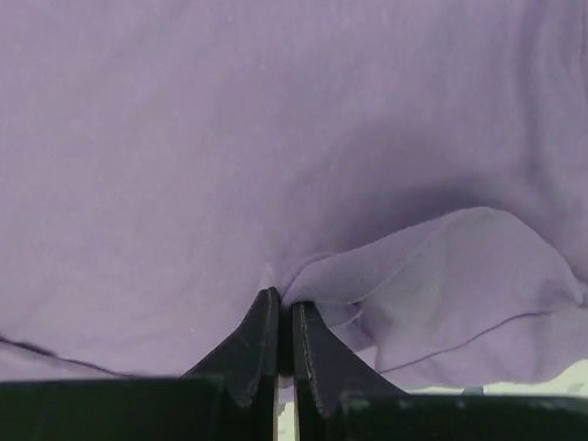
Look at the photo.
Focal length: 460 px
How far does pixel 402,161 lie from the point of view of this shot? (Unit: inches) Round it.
9 in
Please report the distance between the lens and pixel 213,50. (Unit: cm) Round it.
22 cm
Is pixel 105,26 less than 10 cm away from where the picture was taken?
no
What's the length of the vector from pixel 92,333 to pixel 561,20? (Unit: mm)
310 mm
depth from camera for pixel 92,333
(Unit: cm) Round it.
30 cm
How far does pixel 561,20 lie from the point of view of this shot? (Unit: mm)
183 mm
